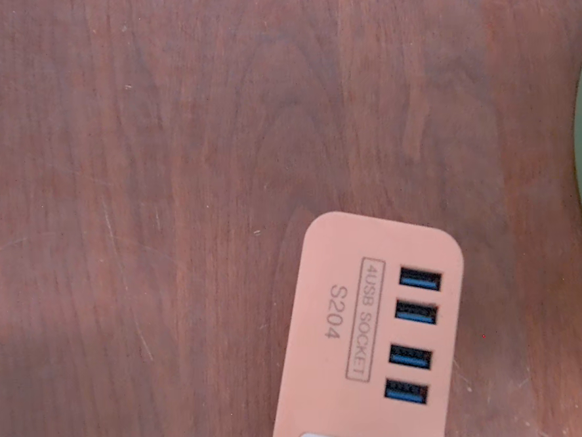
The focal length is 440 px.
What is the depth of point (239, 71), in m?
0.182
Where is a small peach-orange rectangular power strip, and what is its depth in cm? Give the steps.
Location: (367, 370)
Edge pixels: (279, 393), (445, 413)
Apparent size = √((445 − 279)² + (413 − 393)²) = 167 px
True size ≈ 6.1 cm
Depth = focal length × true size ÷ apparent size = 440 × 6.1 ÷ 167 = 16.1 cm
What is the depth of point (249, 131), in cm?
17.8
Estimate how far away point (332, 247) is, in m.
0.170
